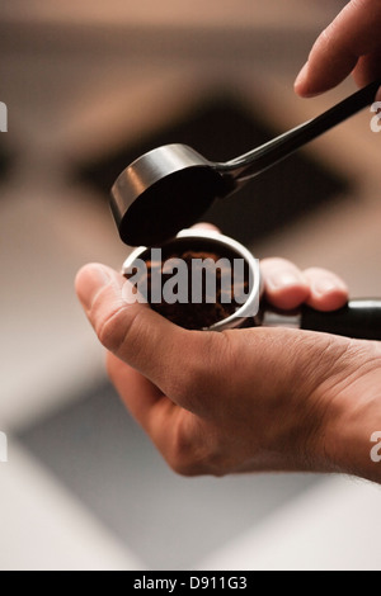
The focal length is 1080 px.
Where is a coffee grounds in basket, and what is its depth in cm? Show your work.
Position in the image: (208, 301)
Endpoints: (126, 277), (245, 294)
Span in pixels = √((245 - 126)² + (294 - 277)²) = 120 px
Physical span ≈ 5.9 cm
Distance = focal length · physical span / span in pixels = 1080 · 5.9 / 120 = 53.1 cm
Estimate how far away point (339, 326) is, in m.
0.56
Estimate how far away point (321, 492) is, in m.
0.68
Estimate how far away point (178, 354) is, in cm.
49.8
